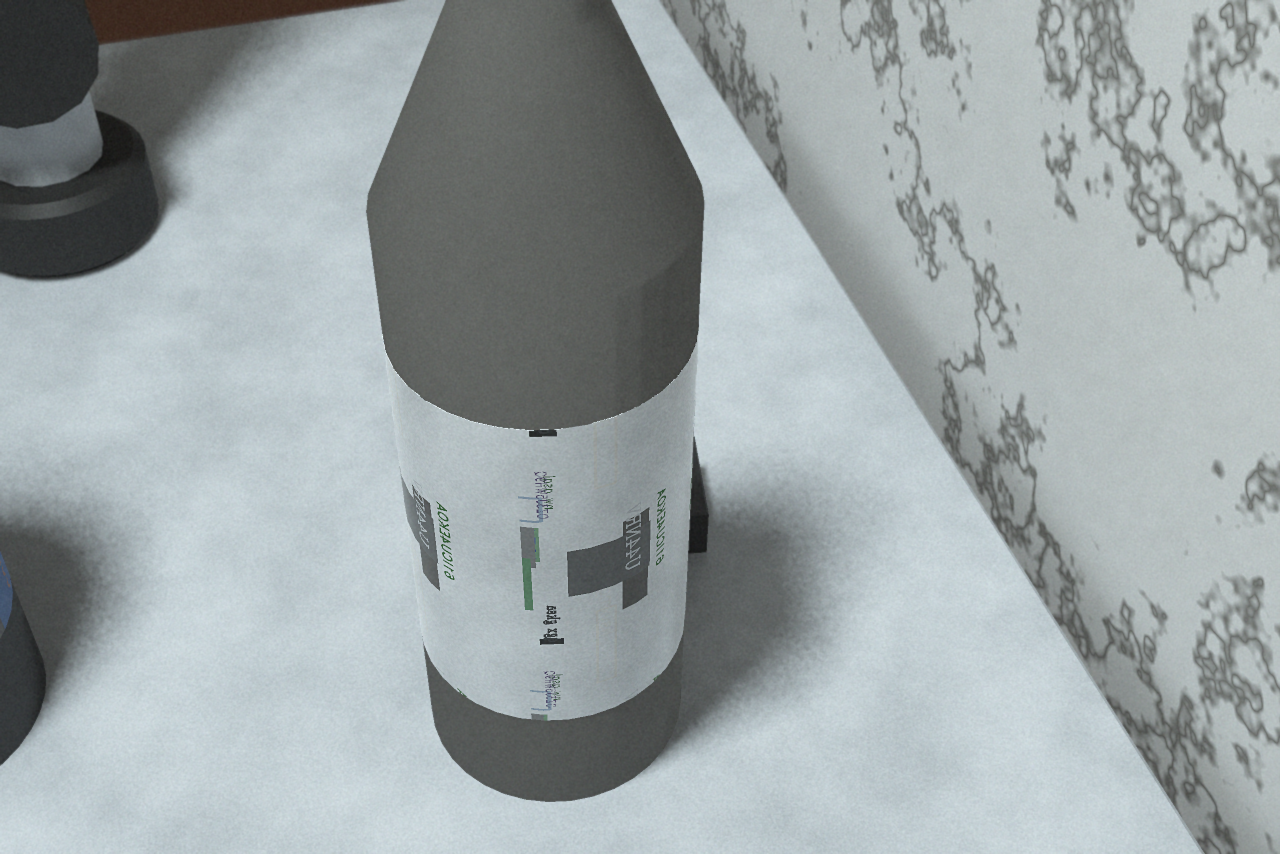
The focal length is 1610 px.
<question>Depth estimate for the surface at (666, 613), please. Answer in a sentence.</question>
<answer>The z-distance from the camera to the surface at (666, 613) is 43.4 cm.</answer>
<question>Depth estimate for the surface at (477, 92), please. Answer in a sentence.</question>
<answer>The z-distance from the camera to the surface at (477, 92) is 32.3 cm.</answer>
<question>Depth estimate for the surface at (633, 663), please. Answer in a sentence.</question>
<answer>The z-distance from the camera to the surface at (633, 663) is 43.3 cm.</answer>
